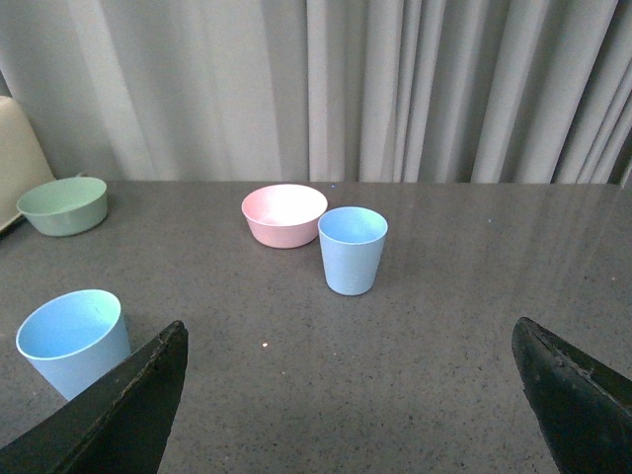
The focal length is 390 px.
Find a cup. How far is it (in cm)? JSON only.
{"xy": [352, 232], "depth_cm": 47.9}
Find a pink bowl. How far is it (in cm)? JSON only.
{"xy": [281, 212], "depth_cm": 61.2}
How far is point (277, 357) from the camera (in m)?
0.39
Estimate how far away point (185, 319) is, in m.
0.43
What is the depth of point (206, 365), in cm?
37.8
